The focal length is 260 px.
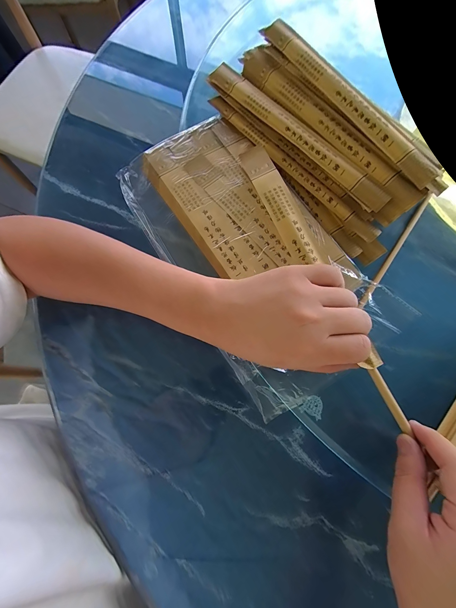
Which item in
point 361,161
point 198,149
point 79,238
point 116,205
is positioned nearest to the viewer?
point 79,238

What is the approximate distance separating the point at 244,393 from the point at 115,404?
0.146m

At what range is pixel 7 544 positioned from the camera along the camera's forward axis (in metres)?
0.172

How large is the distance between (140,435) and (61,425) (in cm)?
8.9

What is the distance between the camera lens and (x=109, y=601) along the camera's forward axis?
238mm

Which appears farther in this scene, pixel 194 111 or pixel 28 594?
pixel 194 111

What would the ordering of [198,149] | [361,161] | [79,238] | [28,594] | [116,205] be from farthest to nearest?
[116,205] > [198,149] > [361,161] > [79,238] > [28,594]

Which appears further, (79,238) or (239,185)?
(239,185)

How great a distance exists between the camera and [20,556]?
0.174 m

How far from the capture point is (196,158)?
30.7 centimetres

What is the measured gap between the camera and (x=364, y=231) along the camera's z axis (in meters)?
0.281

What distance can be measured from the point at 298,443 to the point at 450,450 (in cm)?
13.4

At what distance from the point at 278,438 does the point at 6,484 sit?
9.47 inches

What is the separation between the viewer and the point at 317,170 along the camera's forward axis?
0.963 ft

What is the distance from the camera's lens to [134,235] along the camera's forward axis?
13.60 inches

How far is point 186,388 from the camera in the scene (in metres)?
0.291

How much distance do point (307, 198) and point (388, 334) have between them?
0.191 metres

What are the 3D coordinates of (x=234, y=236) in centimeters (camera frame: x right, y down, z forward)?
(0.7, -7.5, 28.2)

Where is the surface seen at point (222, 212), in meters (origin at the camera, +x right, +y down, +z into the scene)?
(-0.006, -0.103, 0.290)

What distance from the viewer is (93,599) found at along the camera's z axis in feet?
0.736

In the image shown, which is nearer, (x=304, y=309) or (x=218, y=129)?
(x=304, y=309)

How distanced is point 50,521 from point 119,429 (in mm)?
84

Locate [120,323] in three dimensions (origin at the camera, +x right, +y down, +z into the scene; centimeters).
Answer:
(-13.1, 2.4, 31.1)
